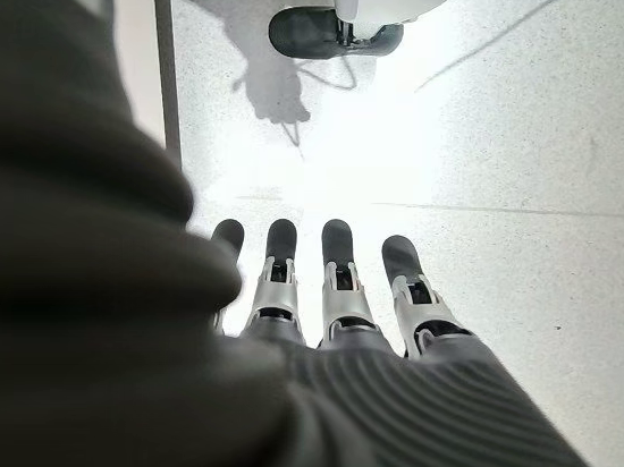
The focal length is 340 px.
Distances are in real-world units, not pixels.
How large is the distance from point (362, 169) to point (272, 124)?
15.1 cm

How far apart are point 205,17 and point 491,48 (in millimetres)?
384

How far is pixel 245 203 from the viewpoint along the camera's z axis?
1.777 feet

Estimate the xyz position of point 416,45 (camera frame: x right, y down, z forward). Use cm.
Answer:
(13.6, -24.5, 45.1)

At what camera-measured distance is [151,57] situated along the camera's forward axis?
42.1 cm

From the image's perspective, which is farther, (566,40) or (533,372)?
(533,372)

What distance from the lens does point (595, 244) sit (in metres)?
0.51

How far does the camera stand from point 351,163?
51.1 cm

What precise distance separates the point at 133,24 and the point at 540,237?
606 millimetres

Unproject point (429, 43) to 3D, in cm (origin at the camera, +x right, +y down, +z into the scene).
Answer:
(15.1, -24.6, 44.8)

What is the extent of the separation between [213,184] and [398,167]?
0.29 m

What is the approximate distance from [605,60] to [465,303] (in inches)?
14.23

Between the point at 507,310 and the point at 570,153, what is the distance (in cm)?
23.9

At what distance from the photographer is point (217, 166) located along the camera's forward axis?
523mm

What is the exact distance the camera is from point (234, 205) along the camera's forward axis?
0.54 meters

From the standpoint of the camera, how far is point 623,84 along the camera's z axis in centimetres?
44.3

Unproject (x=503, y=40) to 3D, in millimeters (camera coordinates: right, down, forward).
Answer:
(237, -241, 440)

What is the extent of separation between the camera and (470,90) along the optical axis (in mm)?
461

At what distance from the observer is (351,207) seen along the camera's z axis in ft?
1.75
